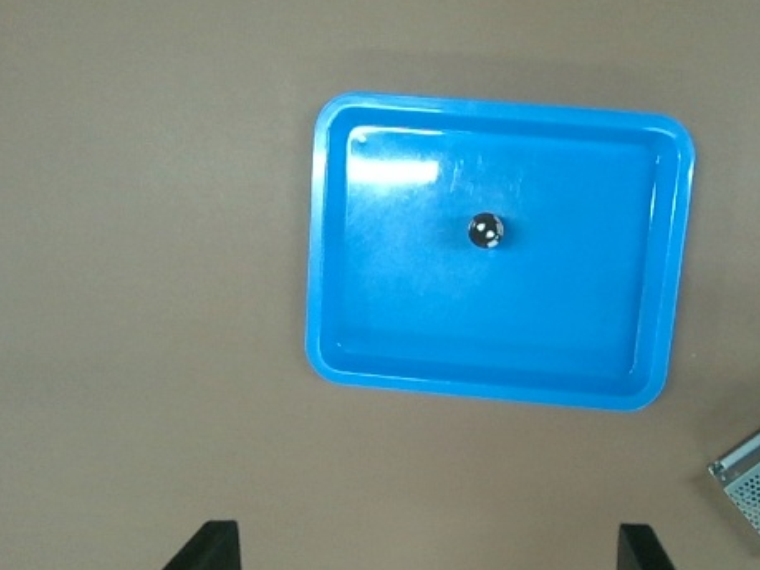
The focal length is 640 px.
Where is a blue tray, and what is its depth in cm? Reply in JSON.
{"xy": [550, 317], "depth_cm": 60.8}
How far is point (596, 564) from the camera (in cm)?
64.7
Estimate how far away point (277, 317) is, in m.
0.622
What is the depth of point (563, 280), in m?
0.602
